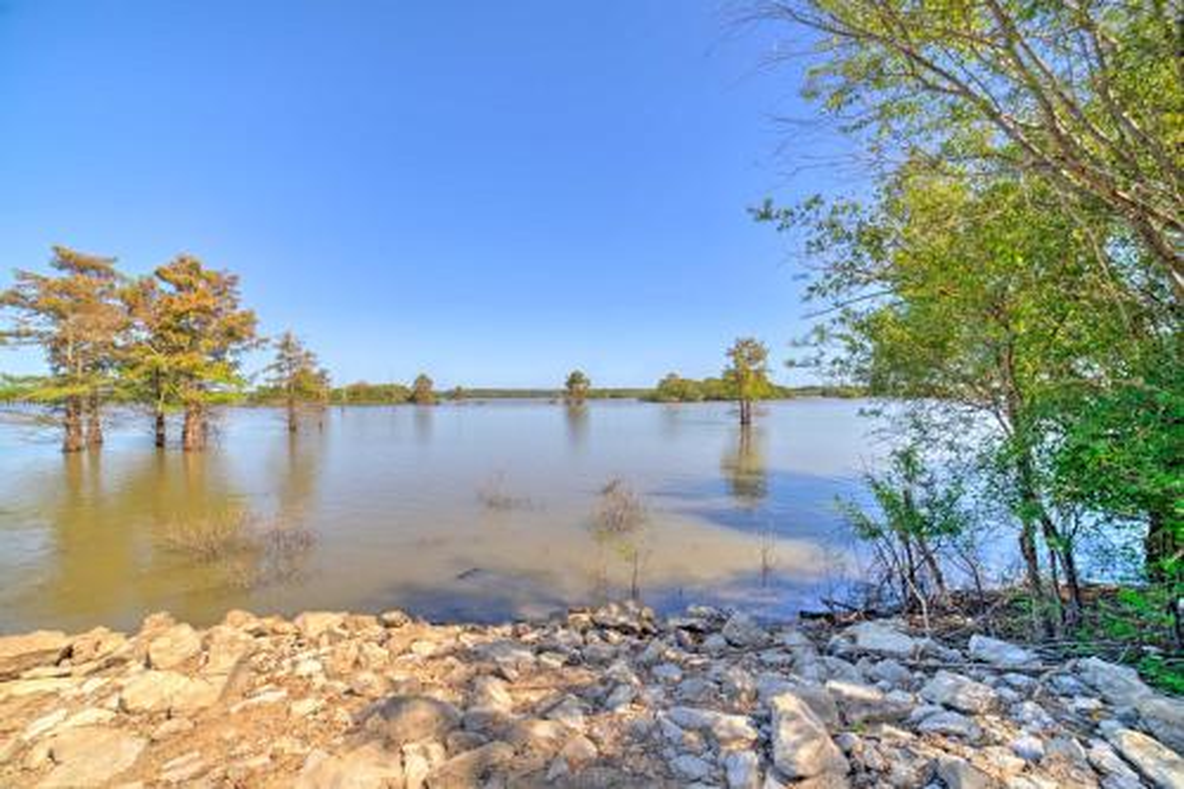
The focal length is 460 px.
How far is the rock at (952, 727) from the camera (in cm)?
194.3
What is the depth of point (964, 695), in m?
2.186
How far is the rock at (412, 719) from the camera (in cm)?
208.0
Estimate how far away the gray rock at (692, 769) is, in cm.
177.2
